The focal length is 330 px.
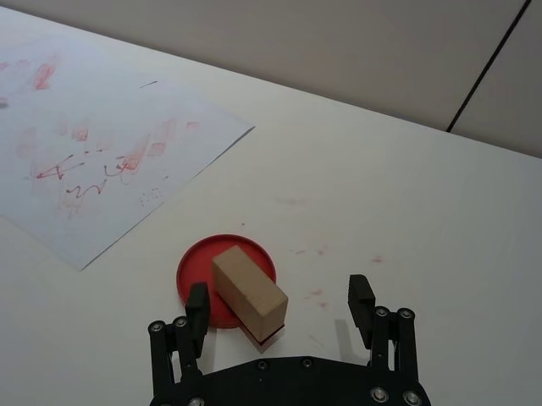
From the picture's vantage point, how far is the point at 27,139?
29.3 cm

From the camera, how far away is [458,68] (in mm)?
360

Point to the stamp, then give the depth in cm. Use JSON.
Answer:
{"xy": [247, 294], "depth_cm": 18.0}

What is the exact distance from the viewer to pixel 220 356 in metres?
0.20

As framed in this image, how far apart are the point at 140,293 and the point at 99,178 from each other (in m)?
0.12

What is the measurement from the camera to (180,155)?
307 mm

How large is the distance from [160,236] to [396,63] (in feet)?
1.03

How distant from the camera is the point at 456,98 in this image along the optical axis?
0.39 metres

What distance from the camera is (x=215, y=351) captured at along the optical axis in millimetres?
196

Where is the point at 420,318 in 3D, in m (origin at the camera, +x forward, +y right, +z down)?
(0.230, 0.103, 0.080)

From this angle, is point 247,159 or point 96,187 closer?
point 96,187

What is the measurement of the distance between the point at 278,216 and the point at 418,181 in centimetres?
15.3

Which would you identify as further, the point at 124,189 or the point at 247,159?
the point at 247,159

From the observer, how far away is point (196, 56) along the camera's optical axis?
427 millimetres

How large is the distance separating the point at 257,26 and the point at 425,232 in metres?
0.29

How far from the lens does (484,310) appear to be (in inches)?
9.52

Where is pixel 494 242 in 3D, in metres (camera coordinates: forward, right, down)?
(0.288, 0.194, 0.034)

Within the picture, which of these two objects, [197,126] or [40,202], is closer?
[40,202]
